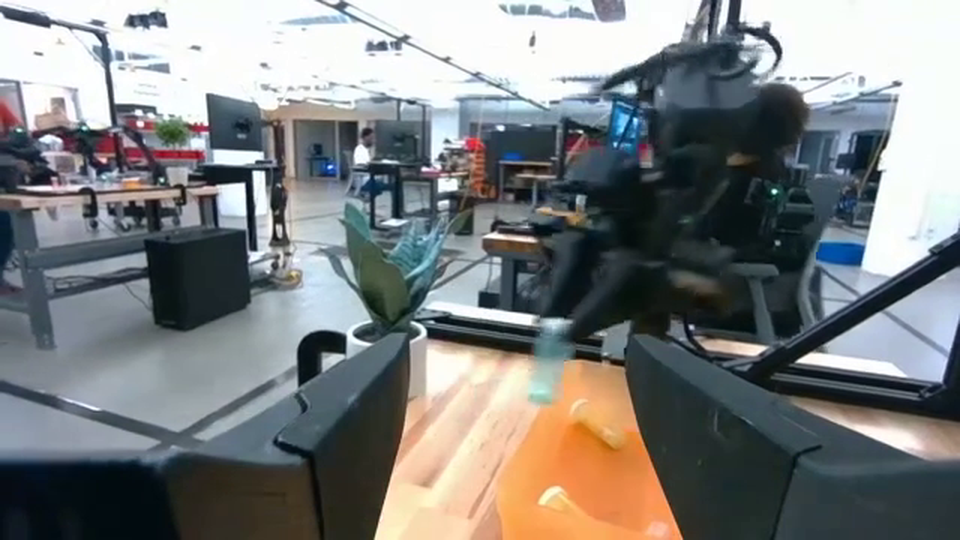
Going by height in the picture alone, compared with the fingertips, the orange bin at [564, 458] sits lower.
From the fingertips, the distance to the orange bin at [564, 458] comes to 0.43 metres.
